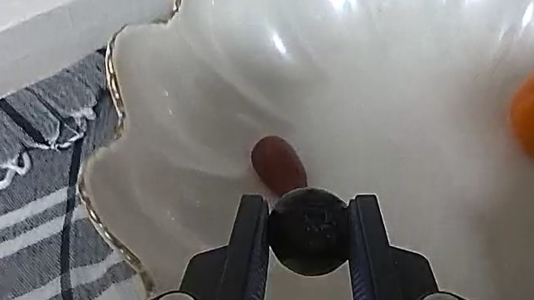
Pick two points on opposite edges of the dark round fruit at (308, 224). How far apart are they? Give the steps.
Real size ~ 2.2 cm
Edge pixels: (308, 188), (308, 276)
Apparent size = 276 - 188 = 88 px
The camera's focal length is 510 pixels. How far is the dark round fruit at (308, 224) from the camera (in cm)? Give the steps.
Depth = focal length * real size / apparent size = 510 * 2.2 / 88 = 12.8 cm
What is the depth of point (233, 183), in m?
0.212
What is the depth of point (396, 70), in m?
0.267
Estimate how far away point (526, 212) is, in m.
0.215
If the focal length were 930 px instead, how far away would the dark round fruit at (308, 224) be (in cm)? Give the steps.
Depth = focal length * real size / apparent size = 930 * 2.2 / 88 = 23.3 cm
